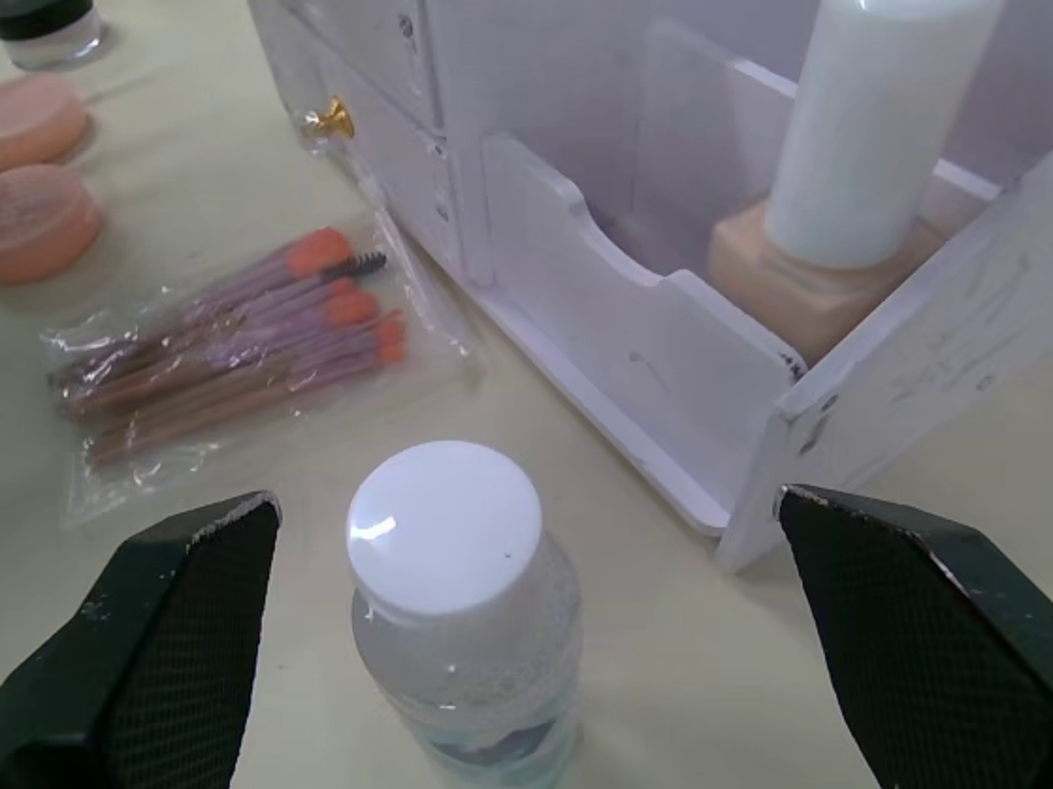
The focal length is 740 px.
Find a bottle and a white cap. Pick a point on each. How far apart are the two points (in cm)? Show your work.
Bottle: pixel (466, 612), depth ≈ 7.8 cm
White cap: pixel (445, 526), depth ≈ 8.1 cm
Gap across the image ≈ 0.9 cm
Depth gap = 8.1 - 7.8 = 0.3 cm
Total distance = √(gap across the image² + depth gap²) = √(0.9² + 0.3²) = 0.9 cm
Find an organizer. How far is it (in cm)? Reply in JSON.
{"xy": [535, 193], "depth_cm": 17.1}
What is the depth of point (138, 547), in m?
0.074
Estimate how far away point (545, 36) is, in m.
0.178
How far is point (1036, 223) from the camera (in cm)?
12.7
